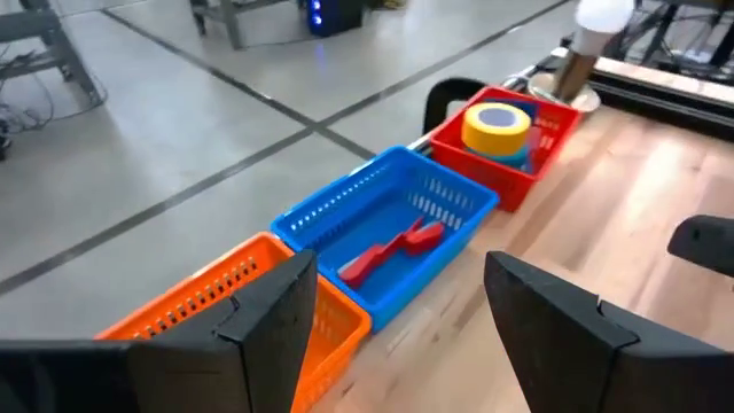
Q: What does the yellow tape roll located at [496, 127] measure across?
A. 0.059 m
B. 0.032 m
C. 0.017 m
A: A
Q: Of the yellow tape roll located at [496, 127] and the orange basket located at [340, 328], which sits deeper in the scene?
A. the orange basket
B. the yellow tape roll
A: B
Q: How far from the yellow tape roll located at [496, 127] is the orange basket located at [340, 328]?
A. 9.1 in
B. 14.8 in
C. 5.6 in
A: A
